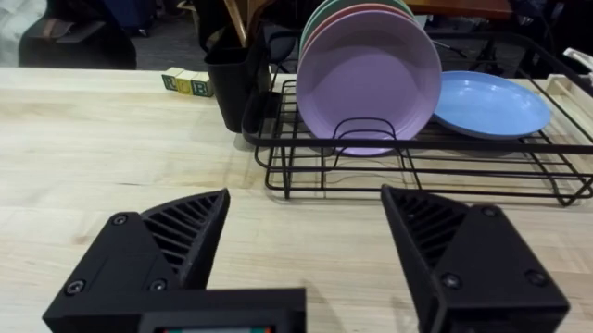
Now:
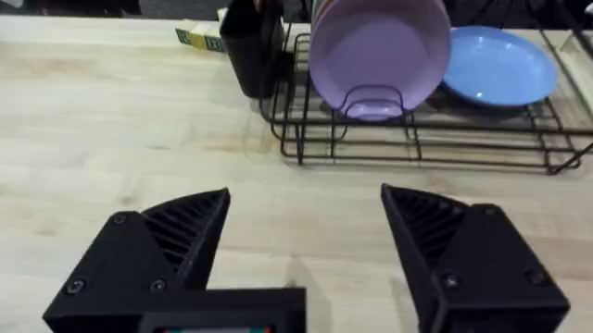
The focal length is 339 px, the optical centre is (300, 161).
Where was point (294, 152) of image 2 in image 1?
[280, 184]
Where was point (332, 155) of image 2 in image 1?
[322, 187]
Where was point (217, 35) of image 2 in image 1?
[203, 79]
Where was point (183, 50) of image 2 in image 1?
[169, 96]
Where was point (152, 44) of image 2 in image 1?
[137, 91]
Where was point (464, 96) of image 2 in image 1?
[459, 128]
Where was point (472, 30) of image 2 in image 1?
[458, 74]
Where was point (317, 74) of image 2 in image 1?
[305, 106]
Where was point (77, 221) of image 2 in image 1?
[16, 264]
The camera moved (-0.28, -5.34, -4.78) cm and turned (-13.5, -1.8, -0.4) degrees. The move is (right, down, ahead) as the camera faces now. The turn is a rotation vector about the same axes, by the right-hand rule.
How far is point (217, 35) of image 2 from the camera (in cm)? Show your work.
Match in image 1: (203, 79)
Lens distortion: small
Without the rotation = (203, 79) rotated by (13.5, 1.8, 0.4) degrees = (207, -12)
Shift in y = -12 - 35 = -47 px
Pixels from centre = -12 - 161 = -173 px
Depth = (focal length · move down - pixels from centre · move ahead) / shift = (339 · (-5.34) - (-173) · (-4.78)) / (-47) = (-1810.26 - 826.94) / (-47) = -2637.2 / (-47) = 56.1 cm
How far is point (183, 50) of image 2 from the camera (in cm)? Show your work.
Match in image 1: (169, 96)
Lens distortion: small
Without the rotation = (169, 96) rotated by (13.5, 1.8, 0.4) degrees = (172, 8)
Shift in y = 8 - 50 = -42 px
Pixels from centre = 8 - 161 = -153 px
Depth = (focal length · move down - pixels from centre · move ahead) / shift = (339 · (-5.34) - (-153) · (-4.78)) / (-42) = (-1810.26 - 731.34) / (-42) = -2541.6 / (-42) = 60.5 cm
